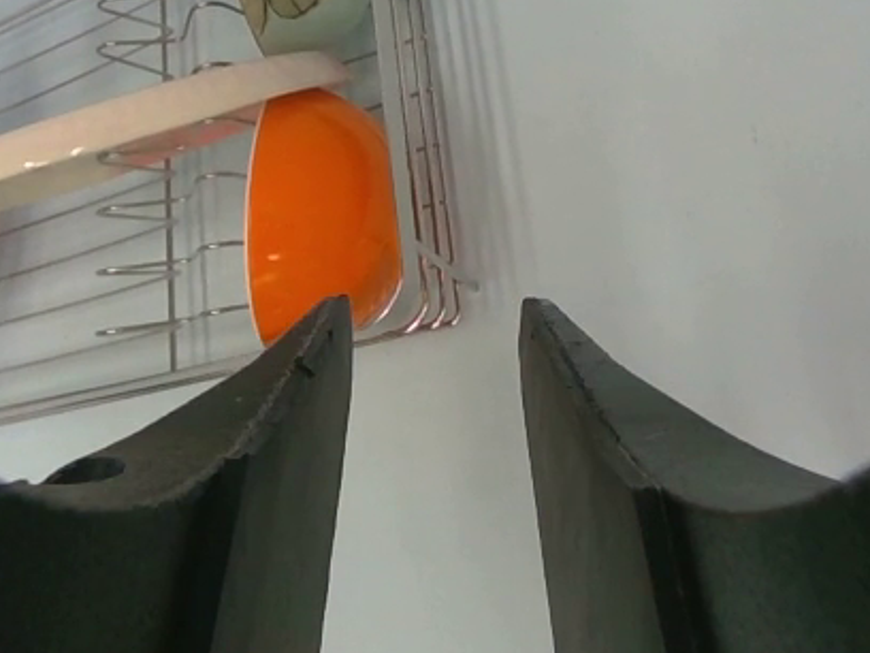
Operator: Panning which way, right or left, would be sensible if you want the cream plate at [86, 146] centred in the shot?
Robot: left
Operator: Which way, right or left, should the robot turn its wrist to bring the cream plate at [86, 146] to the middle of the picture?
Robot: left
